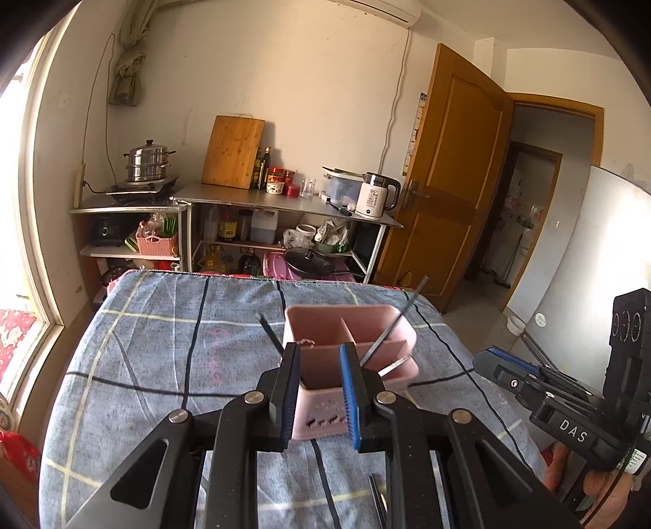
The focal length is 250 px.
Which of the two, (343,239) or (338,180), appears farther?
(343,239)

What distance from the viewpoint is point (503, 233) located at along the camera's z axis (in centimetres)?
284.1

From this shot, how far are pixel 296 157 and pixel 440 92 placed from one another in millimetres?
1006

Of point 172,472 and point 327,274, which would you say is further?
point 327,274

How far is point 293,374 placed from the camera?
98mm

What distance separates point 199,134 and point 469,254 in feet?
6.879

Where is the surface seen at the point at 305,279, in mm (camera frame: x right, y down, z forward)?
(-96, -32, 1459)

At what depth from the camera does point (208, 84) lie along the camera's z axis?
1.027 metres

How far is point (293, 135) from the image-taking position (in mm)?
1347

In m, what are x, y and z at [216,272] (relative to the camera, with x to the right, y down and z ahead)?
(-0.645, -0.073, 1.429)

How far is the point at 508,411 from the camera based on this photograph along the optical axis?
333 mm

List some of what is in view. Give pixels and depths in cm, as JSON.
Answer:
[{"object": "table stand metal shelves", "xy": [284, 203], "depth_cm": 123.2}, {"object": "wooden door", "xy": [452, 174], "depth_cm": 132.4}, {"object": "steamer pot", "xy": [146, 161], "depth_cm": 92.8}, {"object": "white kettle", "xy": [375, 196], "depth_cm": 121.3}, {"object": "blue plaid cloth", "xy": [162, 346], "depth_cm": 32.9}, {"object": "cutting board", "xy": [234, 150], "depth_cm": 126.2}]

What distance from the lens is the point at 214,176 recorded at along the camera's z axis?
1307 millimetres

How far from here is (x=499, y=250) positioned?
297.9cm

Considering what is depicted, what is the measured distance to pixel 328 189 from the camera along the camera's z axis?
56.71 inches

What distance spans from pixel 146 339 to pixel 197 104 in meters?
1.478

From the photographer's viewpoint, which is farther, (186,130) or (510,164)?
(510,164)

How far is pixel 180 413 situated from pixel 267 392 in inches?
1.33
